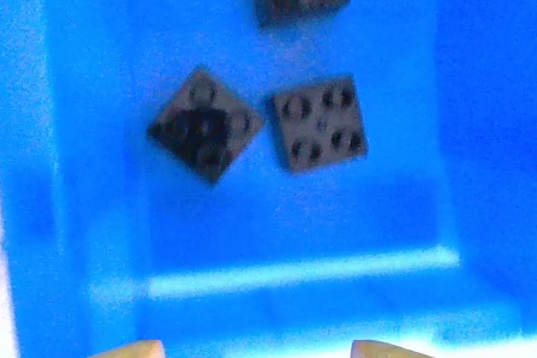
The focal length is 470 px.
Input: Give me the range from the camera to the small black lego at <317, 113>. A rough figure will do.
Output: about 18 centimeters
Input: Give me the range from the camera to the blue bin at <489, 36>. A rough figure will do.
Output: about 17 centimeters
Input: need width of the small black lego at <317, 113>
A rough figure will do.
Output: about 3 centimeters
